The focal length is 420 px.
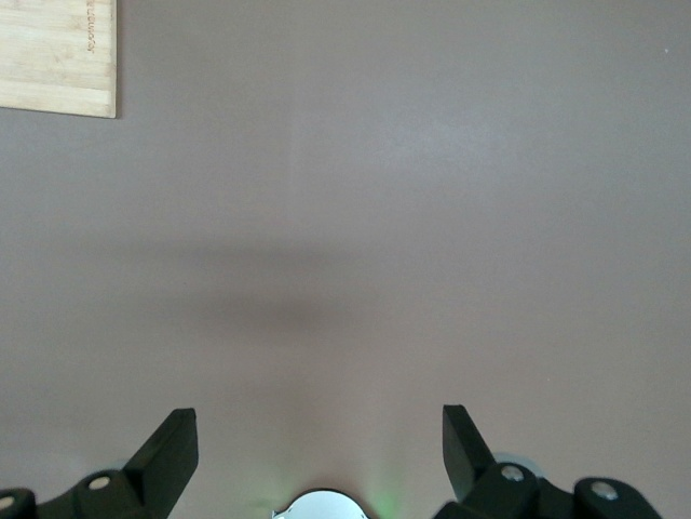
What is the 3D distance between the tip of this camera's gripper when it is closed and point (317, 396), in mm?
538

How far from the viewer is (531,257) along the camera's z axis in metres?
0.624

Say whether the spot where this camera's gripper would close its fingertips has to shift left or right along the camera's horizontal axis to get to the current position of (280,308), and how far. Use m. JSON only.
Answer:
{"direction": "left", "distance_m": 0.095}

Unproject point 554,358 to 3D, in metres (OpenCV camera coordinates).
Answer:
(0.322, 0.152, 0.649)

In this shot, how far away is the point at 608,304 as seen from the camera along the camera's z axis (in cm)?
63.1

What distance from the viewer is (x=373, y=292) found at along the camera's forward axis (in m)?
0.643

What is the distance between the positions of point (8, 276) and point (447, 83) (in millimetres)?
741

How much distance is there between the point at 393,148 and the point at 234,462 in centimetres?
57.3

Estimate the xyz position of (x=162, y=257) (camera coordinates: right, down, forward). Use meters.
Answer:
(-0.289, -0.005, 0.647)

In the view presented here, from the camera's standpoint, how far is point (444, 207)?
2.022ft

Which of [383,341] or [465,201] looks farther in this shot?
[383,341]

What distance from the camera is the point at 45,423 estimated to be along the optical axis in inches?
27.73

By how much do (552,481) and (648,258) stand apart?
1.280ft

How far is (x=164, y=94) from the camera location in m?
0.605

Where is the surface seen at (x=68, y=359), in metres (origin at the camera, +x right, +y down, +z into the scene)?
(-0.462, 0.162, 0.683)

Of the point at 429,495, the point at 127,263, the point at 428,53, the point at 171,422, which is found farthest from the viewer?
the point at 429,495

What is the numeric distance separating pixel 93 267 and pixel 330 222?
383 mm

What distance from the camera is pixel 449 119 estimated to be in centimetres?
59.5

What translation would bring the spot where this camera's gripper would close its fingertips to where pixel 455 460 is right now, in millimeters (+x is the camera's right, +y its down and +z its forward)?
(45, 4, -30)

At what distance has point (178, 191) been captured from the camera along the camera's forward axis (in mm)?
628

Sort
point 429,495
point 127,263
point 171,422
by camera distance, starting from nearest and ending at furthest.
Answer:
point 171,422 < point 127,263 < point 429,495

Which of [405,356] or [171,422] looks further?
[405,356]

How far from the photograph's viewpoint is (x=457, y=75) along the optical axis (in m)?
0.584

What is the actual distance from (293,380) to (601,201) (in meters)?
0.541

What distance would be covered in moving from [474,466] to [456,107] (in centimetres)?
56.5

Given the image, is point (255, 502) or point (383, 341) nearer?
point (383, 341)

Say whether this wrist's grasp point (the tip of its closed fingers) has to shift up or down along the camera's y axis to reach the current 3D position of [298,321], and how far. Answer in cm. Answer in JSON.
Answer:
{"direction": "down", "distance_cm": 3.5}
